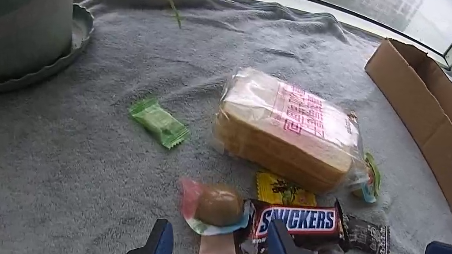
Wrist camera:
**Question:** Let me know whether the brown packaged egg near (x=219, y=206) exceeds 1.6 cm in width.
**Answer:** yes

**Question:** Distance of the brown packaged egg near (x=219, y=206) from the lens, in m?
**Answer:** about 0.153 m

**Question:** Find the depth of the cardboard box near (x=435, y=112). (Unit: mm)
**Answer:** about 244 mm

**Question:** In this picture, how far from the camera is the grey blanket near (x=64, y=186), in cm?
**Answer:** about 15.0 cm

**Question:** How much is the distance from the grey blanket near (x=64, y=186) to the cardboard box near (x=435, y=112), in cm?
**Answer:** about 37.0 cm

